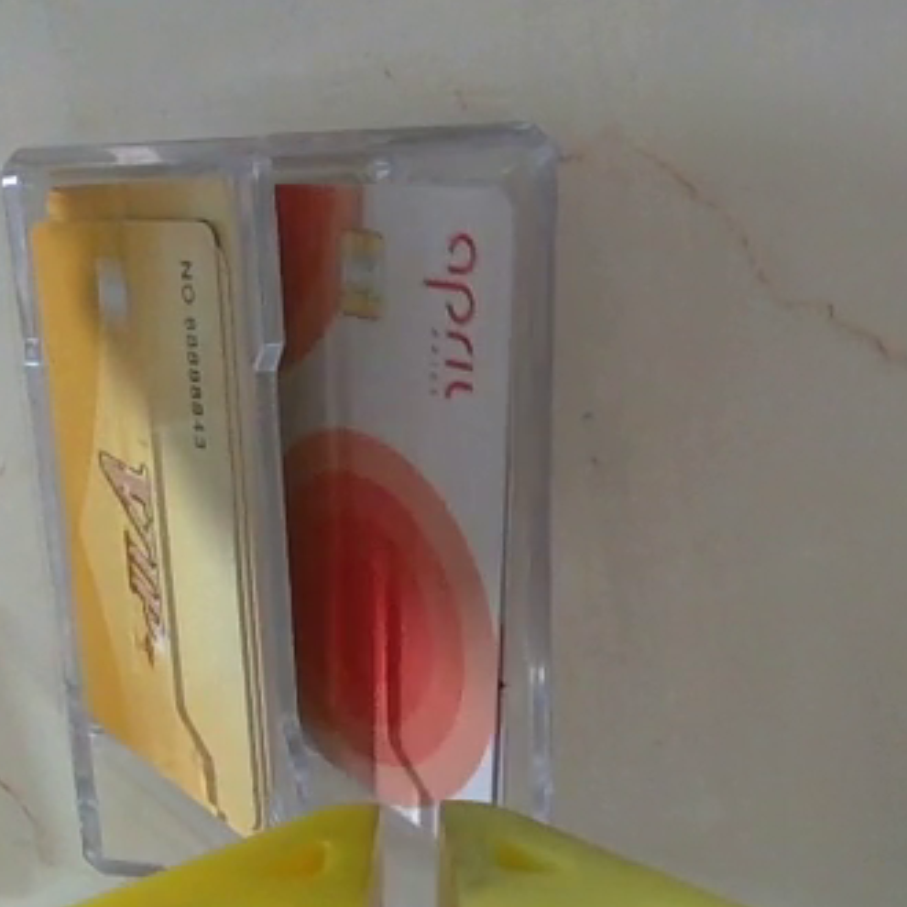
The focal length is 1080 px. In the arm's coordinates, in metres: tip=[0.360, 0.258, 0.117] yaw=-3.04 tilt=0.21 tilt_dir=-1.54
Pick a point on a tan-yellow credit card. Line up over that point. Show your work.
Tan-yellow credit card: at (136, 276)
Where the gripper would land: (404, 631)
Error right in the image ≈ -0.036 m
Error up in the image ≈ 0.044 m
Image right, in the arm's axes = (cos(yaw), sin(yaw)) = (cos(-3.04), sin(-3.04)) = (-0.995, -0.101)
Image up, in the arm's axes = (-sin(yaw), cos(yaw)) = (0.101, -0.995)
Move = error right × image right + error up × image up = -0.036 × (-0.995, -0.101) + 0.044 × (0.101, -0.995) = (0.040, -0.040) m
New position = tip + move = (0.360, 0.258) + (0.040, -0.040) = (0.400, 0.218) m
Distance to move = √(0.040² + (-0.040)²) = 0.057 m
Already lined up (within 0.02 m)? 0.057 ≥ 0.02, so no
